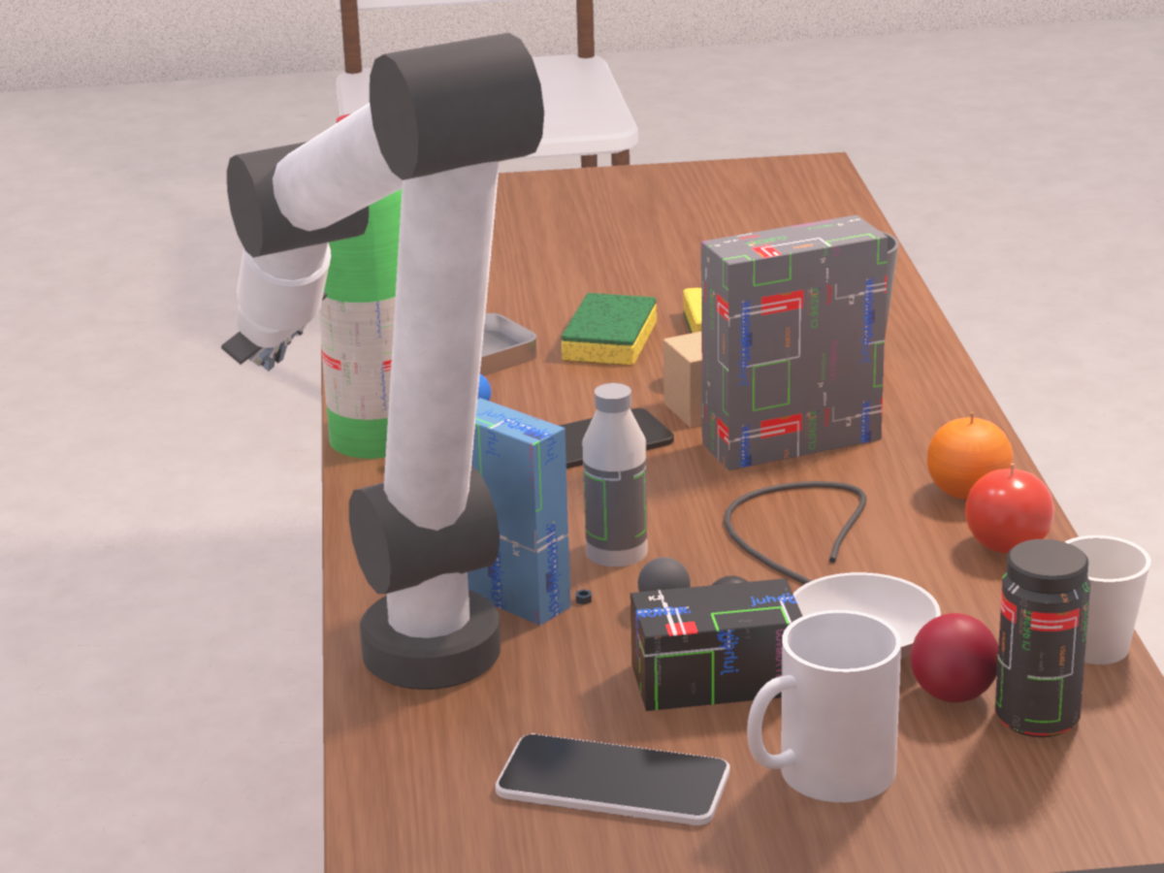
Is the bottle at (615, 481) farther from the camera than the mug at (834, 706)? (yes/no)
Yes.
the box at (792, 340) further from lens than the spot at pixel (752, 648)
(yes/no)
Yes.
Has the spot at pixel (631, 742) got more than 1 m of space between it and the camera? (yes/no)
Yes.
